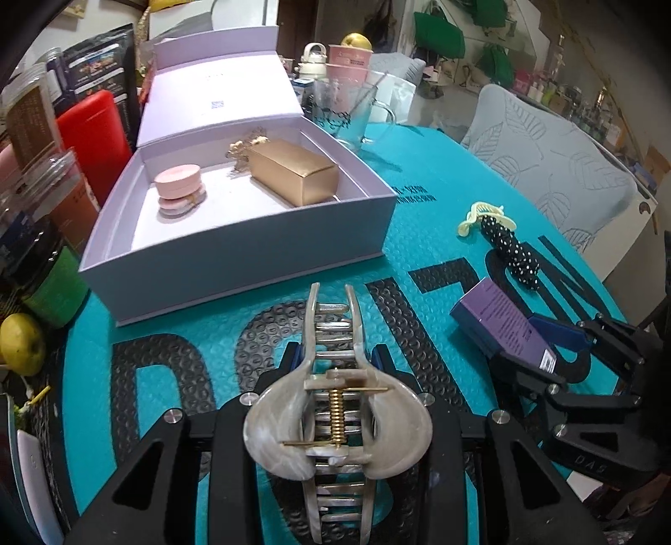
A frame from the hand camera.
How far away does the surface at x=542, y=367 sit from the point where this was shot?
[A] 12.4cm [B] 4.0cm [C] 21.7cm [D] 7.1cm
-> A
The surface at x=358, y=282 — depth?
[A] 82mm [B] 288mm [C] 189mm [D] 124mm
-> C
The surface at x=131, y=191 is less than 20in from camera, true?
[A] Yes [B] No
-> A
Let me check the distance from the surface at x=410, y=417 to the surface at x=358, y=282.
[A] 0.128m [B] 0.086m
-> A
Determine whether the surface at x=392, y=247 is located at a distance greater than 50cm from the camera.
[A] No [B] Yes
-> A
